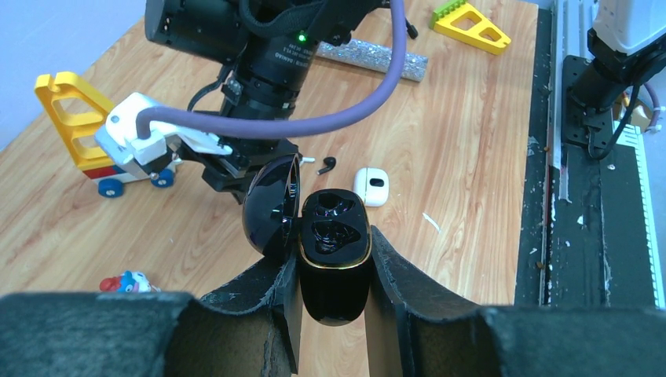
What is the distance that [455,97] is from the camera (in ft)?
1.785

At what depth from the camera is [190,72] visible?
1.820ft

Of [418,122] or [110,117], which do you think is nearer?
[110,117]

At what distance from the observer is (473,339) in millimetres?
34

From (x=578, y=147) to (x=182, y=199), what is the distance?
1.869 ft

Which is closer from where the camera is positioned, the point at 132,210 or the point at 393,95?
the point at 132,210

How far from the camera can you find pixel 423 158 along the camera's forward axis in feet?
1.591

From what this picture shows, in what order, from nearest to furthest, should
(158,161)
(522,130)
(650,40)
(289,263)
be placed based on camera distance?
(289,263) → (158,161) → (650,40) → (522,130)

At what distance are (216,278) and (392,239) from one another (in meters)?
0.215

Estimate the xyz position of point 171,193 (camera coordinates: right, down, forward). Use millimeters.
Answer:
(-221, 3, 446)

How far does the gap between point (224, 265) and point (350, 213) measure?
1.075ft

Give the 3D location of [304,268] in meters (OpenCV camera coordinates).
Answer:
(-0.010, 0.022, 0.096)

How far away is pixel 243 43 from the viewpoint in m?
0.238

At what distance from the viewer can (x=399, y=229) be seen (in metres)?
0.429

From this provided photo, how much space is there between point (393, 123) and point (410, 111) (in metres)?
0.038

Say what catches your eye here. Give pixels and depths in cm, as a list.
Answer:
- glossy black charging case [334, 263]: 9.9 cm
- closed white case [370, 186]: 43.2 cm
- yellow wheeled toy [75, 118]: 35.0 cm

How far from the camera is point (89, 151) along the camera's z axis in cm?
39.3

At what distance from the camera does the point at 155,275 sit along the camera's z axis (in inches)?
15.47
